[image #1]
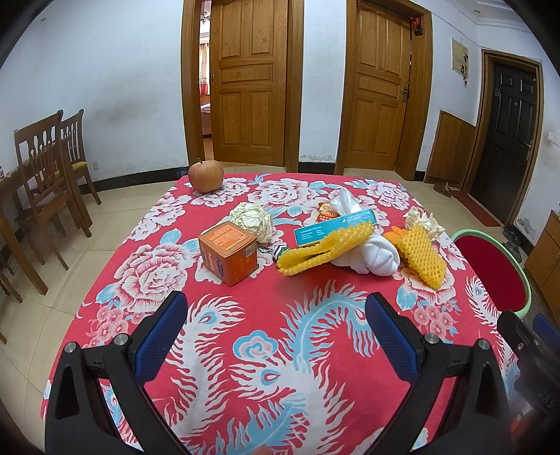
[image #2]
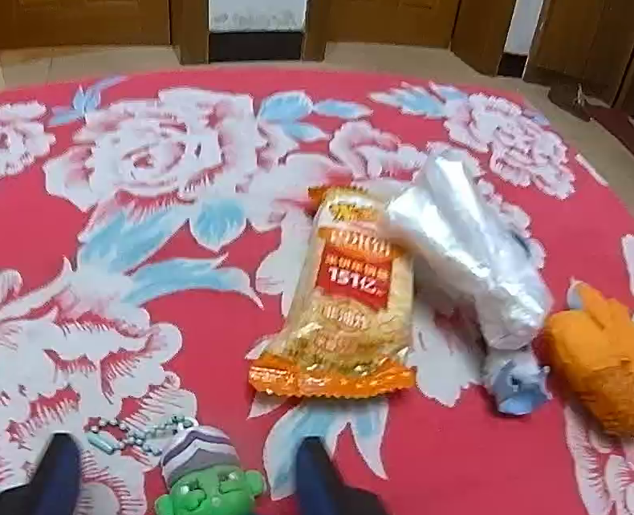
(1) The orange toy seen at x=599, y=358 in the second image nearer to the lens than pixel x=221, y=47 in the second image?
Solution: Yes.
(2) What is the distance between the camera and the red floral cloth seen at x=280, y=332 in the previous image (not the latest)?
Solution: 0.180 m.
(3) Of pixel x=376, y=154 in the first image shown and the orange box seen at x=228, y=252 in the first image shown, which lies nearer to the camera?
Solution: The orange box seen at x=228, y=252 in the first image shown.
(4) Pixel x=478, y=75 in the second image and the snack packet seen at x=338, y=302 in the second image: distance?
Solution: 2.231 m.
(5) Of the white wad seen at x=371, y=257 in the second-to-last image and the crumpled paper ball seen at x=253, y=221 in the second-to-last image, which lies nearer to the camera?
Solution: The white wad.
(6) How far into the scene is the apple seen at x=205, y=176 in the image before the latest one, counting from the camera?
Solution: 0.375 m.
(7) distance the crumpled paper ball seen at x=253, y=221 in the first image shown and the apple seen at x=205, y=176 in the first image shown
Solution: 0.185 m.
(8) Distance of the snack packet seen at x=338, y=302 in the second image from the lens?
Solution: 0.159 m.
